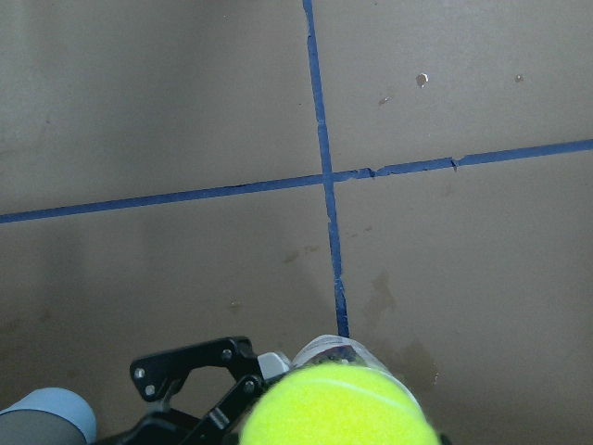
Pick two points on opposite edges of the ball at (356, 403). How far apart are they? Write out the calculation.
Real size ≈ 6.4 cm
Opposite edges: (256, 403), (418, 403)
Size in the image = 418 − 256 = 162 px
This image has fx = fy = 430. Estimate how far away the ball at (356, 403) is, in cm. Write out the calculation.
Depth = focal length × real size ÷ size in the image = 430 × 6.4 ÷ 162 = 17.0 cm
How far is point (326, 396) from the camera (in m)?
0.162
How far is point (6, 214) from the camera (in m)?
0.499
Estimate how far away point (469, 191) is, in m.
0.424
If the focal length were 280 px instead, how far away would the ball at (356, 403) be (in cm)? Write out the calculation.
Depth = focal length × real size ÷ size in the image = 280 × 6.4 ÷ 162 = 11.1 cm
